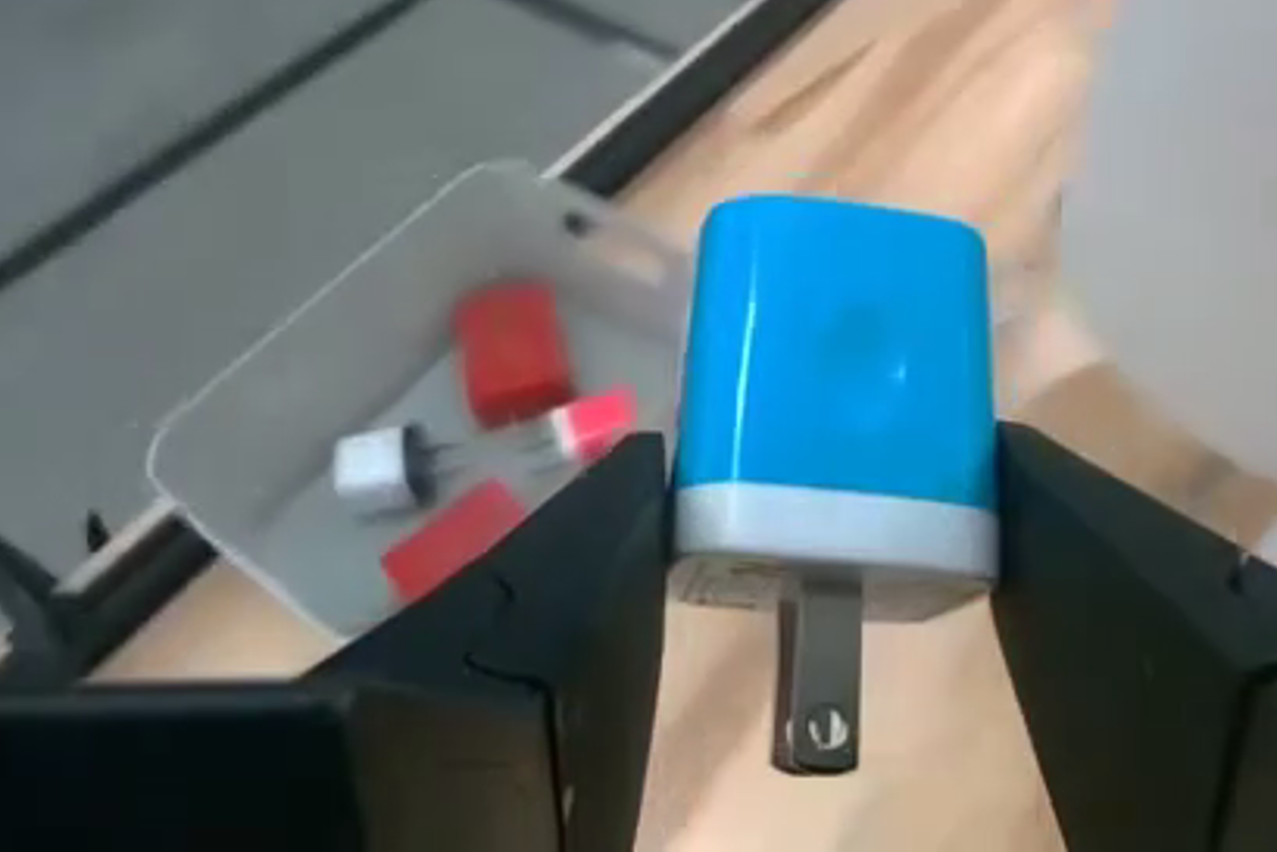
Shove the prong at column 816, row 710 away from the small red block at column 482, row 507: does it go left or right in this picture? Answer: right
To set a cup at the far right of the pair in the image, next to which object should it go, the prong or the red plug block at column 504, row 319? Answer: the prong
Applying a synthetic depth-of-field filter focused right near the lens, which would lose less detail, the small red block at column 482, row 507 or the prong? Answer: the prong
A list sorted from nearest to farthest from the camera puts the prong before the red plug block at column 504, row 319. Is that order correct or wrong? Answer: correct
